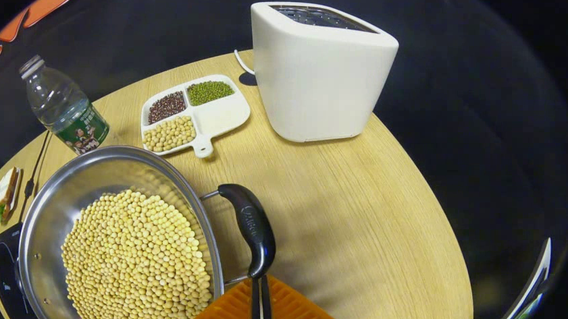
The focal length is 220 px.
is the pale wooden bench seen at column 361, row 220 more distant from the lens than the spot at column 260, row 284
Yes.
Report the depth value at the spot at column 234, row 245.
190mm.
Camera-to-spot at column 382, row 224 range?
207mm.
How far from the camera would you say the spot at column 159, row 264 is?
161mm.
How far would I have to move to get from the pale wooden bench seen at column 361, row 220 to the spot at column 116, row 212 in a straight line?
269mm.
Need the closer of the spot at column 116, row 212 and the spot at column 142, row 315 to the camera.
The spot at column 142, row 315.
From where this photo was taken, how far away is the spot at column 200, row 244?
172mm.
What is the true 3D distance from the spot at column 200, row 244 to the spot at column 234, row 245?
33mm.
